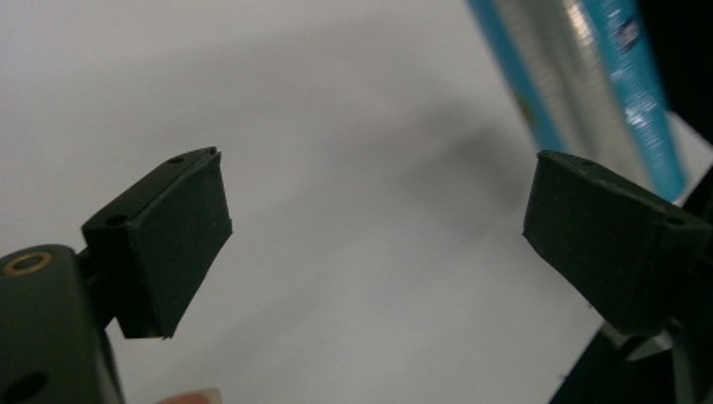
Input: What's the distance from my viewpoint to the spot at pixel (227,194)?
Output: Roughly 19.2cm.
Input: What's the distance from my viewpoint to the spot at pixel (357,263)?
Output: Roughly 20.1cm.
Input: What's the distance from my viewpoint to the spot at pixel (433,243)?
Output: Roughly 22.8cm.
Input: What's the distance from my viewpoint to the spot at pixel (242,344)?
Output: Roughly 16.0cm.
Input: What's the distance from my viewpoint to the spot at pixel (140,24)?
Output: Roughly 22.4cm.
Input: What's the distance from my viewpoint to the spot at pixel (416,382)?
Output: Roughly 18.2cm.
